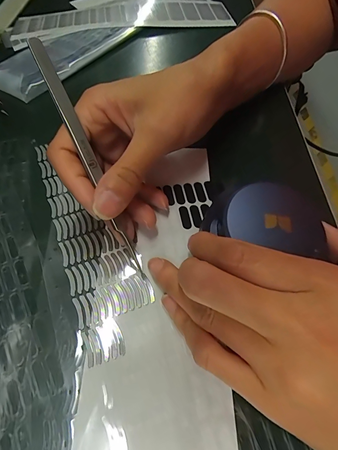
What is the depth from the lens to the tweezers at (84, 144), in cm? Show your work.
Edges: (32, 37), (140, 269)
Real span across the line of sight ≈ 15.8 cm
Span in pixels = √((140 − 32)² + (269 − 37)²) = 256 px
Focal length ≈ 290 px
Distance from the camera = focal length × real span ÷ span in pixels = 290 × 15.8 ÷ 256 = 17.9 cm
